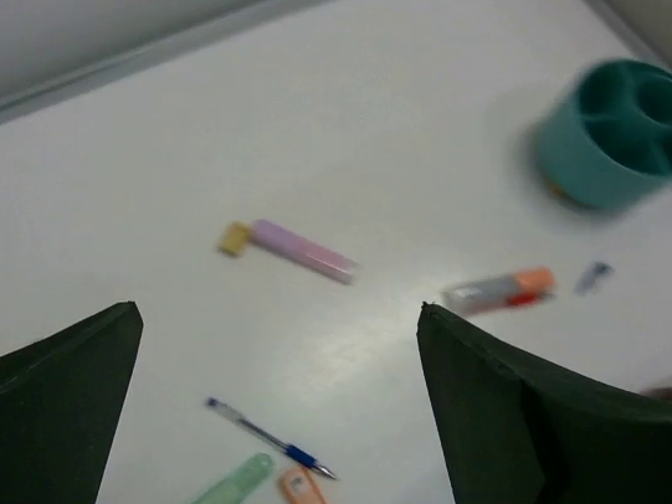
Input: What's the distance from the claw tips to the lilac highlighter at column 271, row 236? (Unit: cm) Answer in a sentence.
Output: The gap from the gripper tips to the lilac highlighter at column 271, row 236 is around 36.3 centimeters.
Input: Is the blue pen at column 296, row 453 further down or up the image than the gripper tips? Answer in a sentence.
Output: The blue pen at column 296, row 453 is further down in the image.
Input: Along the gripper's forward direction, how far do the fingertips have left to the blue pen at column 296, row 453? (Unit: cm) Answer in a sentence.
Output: The approach-axis offset between the TCP and the blue pen at column 296, row 453 is 6.2 centimeters.
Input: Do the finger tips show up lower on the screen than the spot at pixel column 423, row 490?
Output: No.
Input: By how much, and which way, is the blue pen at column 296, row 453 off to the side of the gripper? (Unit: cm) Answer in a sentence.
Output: The arm's lateral step to align the jaws with the blue pen at column 296, row 453 is 0.7 centimeters to the right.
